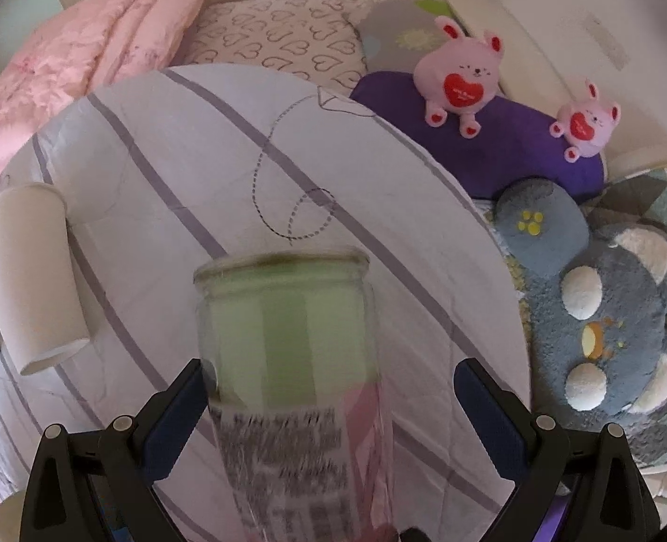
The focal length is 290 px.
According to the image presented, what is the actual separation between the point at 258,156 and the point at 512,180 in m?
0.50

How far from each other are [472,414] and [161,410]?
105 millimetres

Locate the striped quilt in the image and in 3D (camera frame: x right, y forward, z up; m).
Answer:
(386, 260), at (0.027, 0.148, 0.006)

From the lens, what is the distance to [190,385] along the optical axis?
8.6 centimetres

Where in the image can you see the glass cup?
[291,368]

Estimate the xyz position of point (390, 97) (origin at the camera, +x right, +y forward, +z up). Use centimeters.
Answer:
(8.1, 35.6, 24.7)

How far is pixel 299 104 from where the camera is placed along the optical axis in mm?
163

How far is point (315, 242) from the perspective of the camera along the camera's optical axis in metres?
0.15

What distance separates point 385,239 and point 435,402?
0.09 meters

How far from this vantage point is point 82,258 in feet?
0.42

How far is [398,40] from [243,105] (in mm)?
759

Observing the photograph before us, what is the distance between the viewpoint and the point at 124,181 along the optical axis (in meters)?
0.14

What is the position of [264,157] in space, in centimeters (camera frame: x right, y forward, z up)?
(-3.9, 15.2, 6.4)

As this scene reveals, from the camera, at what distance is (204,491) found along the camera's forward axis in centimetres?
11.1

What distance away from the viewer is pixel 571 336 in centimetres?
39.8

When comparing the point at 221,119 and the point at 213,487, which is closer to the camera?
the point at 213,487

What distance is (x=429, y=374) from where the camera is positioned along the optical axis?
139 mm

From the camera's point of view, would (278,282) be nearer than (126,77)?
Yes

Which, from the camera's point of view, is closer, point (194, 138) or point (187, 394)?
point (187, 394)
